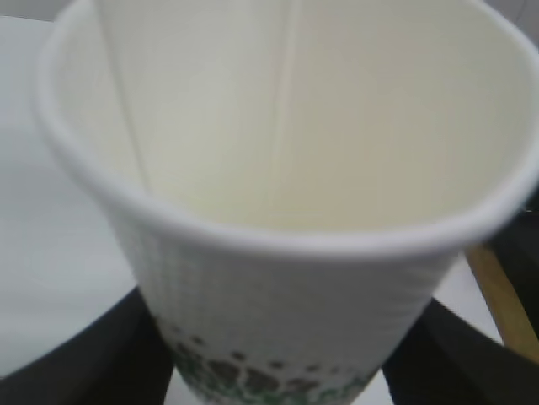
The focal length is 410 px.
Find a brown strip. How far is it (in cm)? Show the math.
Location: (497, 295)
Endpoints: (490, 312), (519, 299)
Apparent span = √((519 - 490)² + (312 - 299)²) = 32 px
True span ≈ 2.0 cm
Distance = focal length · true span / apparent span = 410 · 2.0 / 32 = 25.6 cm
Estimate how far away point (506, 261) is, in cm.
28.0
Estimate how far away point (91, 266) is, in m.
0.25
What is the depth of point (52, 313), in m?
0.22
